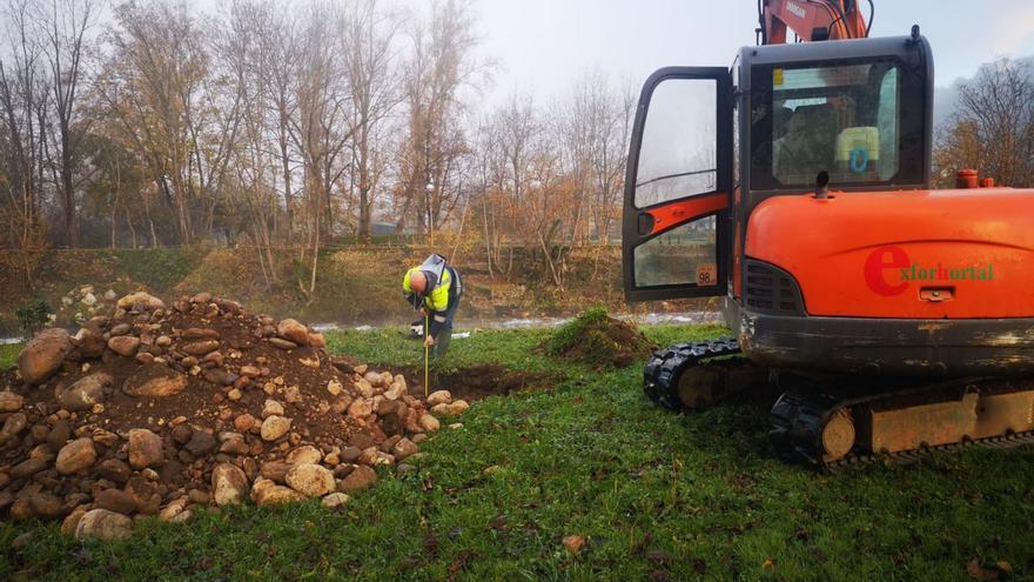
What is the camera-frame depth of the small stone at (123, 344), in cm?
476.6
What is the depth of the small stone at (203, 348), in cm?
492.2
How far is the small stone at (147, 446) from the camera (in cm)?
400.0
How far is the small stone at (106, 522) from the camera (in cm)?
350.4
